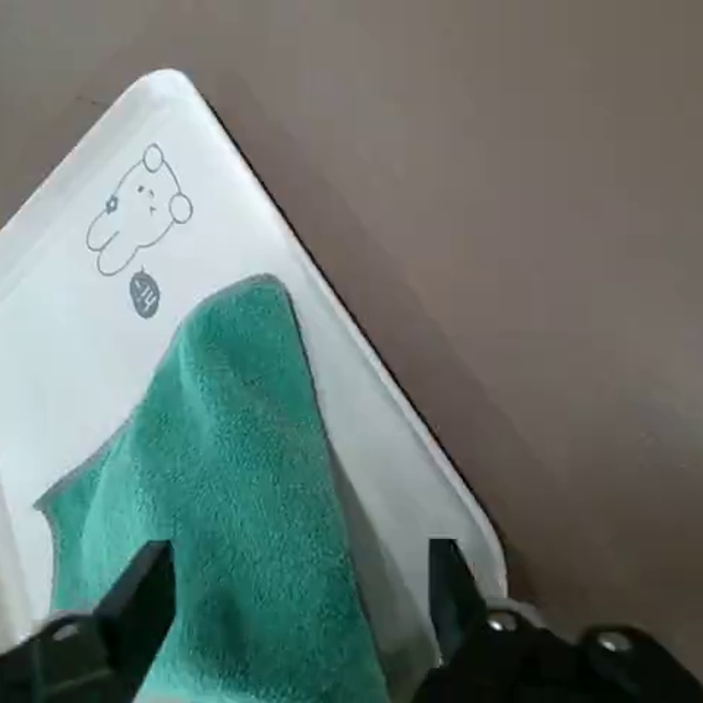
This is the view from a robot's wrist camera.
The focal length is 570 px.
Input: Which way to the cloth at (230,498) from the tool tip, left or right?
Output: Left.
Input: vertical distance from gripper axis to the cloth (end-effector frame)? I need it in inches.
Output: Up by 0.3 inches.
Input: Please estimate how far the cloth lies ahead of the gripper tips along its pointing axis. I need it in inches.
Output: 0.8 inches.
